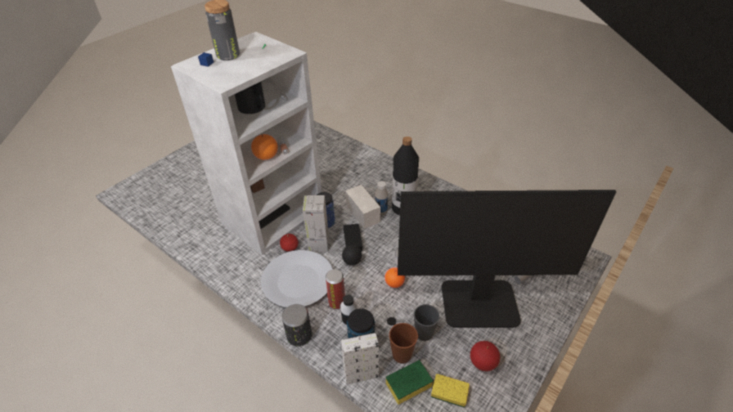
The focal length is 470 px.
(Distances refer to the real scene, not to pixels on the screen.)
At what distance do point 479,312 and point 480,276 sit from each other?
4.89 inches

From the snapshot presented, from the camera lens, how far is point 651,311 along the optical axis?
2328 mm

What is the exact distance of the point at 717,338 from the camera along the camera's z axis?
2218mm

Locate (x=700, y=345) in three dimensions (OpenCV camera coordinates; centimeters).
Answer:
(155.4, 64.9, 219.2)

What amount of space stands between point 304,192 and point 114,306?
1.36 meters

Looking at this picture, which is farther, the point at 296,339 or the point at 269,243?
the point at 269,243

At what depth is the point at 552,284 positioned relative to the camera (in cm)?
148.9

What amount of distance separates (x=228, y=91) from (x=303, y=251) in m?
0.60

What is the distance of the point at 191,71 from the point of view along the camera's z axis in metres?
1.26

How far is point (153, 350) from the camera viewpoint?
2216 mm

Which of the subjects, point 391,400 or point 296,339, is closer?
point 391,400

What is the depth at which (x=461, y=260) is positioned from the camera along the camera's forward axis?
50.94 inches

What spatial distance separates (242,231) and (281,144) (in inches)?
13.36

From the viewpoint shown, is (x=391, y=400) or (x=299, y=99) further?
(x=299, y=99)

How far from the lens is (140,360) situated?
2177 mm

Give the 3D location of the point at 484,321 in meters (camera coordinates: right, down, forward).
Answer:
(0.347, 0.340, 1.383)

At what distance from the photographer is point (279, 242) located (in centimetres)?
163.9
